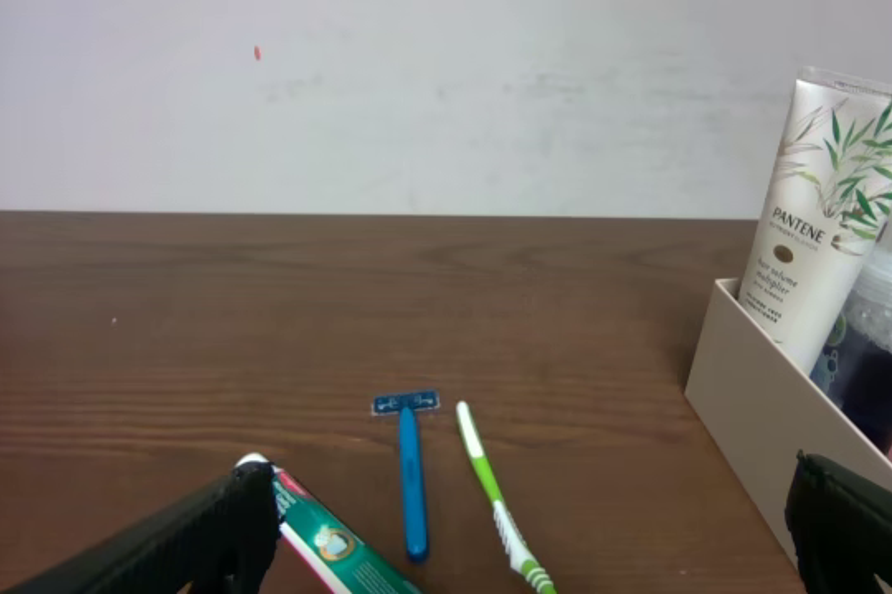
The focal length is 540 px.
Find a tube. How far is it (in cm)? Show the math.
Location: (861, 122)
Endpoints: (755, 319), (877, 83)
Size in pixels = √((877 - 755)² + (319 - 83)²) = 266 px
Physical size ≈ 12.4 cm
Distance = focal length × physical size / size in pixels = 540 × 12.4 / 266 = 25.2 cm
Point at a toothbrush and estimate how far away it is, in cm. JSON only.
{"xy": [524, 563], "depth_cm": 24.8}
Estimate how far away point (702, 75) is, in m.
0.550
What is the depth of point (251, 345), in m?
0.394
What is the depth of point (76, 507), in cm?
27.3
